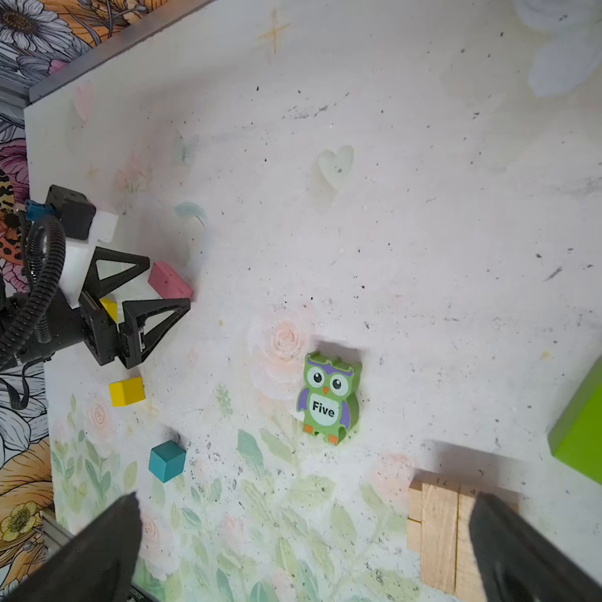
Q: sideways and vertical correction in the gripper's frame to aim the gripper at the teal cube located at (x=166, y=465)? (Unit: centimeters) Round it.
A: left by 16, down by 24
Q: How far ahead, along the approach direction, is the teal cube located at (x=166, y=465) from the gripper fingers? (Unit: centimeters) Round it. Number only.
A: 23
